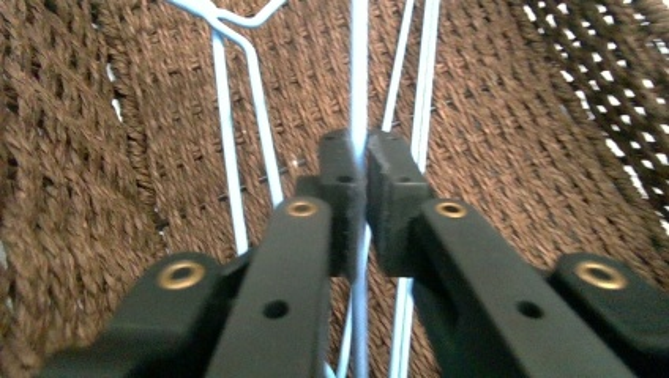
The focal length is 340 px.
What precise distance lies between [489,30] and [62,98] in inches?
9.00

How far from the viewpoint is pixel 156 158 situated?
175 mm

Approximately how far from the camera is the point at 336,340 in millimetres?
163

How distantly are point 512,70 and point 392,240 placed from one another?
0.179 meters

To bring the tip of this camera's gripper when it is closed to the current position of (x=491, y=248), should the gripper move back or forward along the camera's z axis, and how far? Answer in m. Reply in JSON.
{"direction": "back", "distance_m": 0.041}

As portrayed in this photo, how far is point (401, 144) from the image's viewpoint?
0.106 metres

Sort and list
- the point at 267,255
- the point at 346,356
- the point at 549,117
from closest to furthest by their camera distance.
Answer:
the point at 267,255 → the point at 346,356 → the point at 549,117

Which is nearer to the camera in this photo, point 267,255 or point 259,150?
point 267,255

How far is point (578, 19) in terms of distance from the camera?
0.619 feet

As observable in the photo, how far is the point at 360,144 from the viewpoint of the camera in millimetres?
112

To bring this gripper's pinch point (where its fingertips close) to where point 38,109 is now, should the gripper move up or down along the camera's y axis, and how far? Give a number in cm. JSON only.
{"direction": "up", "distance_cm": 2.0}

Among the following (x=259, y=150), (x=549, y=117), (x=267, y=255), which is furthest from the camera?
(x=549, y=117)

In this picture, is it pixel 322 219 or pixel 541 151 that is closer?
pixel 322 219

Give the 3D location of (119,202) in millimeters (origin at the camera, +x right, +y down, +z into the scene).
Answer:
(-87, 5, 138)

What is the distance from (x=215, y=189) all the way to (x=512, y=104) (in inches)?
6.96

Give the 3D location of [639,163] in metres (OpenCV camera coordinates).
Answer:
(0.168, -0.014, 0.187)

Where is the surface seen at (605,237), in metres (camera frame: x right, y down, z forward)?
(0.149, 0.026, 0.187)

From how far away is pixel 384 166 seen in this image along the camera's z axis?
0.303 feet

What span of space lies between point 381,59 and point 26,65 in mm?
162

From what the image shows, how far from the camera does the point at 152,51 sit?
0.190m

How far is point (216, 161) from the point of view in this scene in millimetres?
178

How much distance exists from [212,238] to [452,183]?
0.423ft

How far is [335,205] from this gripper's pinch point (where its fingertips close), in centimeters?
2.2

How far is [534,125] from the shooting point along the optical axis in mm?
202

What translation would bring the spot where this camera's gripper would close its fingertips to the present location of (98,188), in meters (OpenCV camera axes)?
(-0.091, 0.004, 0.016)

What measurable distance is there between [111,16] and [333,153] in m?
0.178

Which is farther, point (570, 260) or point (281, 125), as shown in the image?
point (281, 125)
